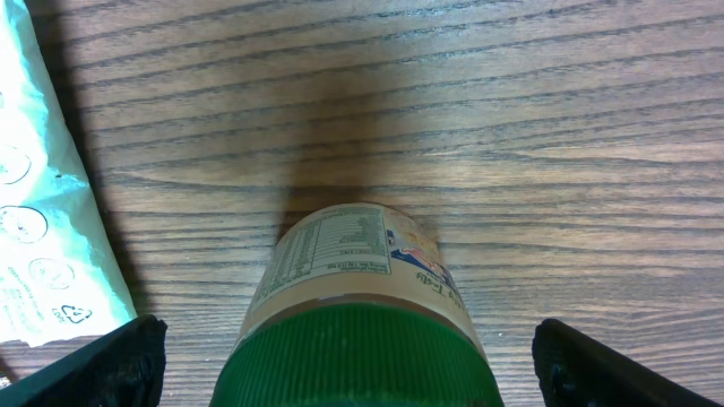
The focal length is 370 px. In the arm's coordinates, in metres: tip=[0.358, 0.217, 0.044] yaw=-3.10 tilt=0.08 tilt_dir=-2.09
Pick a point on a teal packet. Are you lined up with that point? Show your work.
Teal packet: at (41, 215)
Where the gripper would land: (353, 247)
Gap right in the picture ≈ -0.094 m
Gap up in the picture ≈ 0.024 m
Picture right, in the arm's axes = (cos(yaw), sin(yaw)) = (cos(-3.10), sin(-3.10)) = (-0.999, -0.042)
Picture up, in the arm's axes = (-sin(yaw), cos(yaw)) = (0.042, -0.999)
Move = gap right × picture right + gap up × picture up = -0.094 × (-0.999, -0.042) + 0.024 × (0.042, -0.999) = (0.095, -0.020) m
Goal = tip + move = (0.358, 0.217) + (0.095, -0.020) = (0.453, 0.197) m
Distance to move = √(0.095² + (-0.020)²) = 0.097 m
Lined up (within 0.02 m)? 0.097 ≥ 0.02, so no
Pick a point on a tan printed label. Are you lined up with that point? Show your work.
Tan printed label: at (352, 266)
Where the gripper would land: (353, 247)
Gap right in the picture ≈ -0.001 m
Gap up in the picture ≈ 0.021 m, ignoring height (the point only appears below the landing spot because of the viewpoint)
Picture right, in the arm's axes = (cos(yaw), sin(yaw)) = (cos(-3.10), sin(-3.10)) = (-0.999, -0.042)
Picture up, in the arm's axes = (-sin(yaw), cos(yaw)) = (0.042, -0.999)
Move = gap right × picture right + gap up × picture up = -0.001 × (-0.999, -0.042) + 0.021 × (0.042, -0.999) = (0.002, -0.021) m
Goal = tip + move = (0.358, 0.217) + (0.002, -0.021) = (0.360, 0.196) m
Distance to move = √(0.002² + (-0.021)²) = 0.021 m
Lined up (within 0.02 m)? 0.021 ≥ 0.02, so no
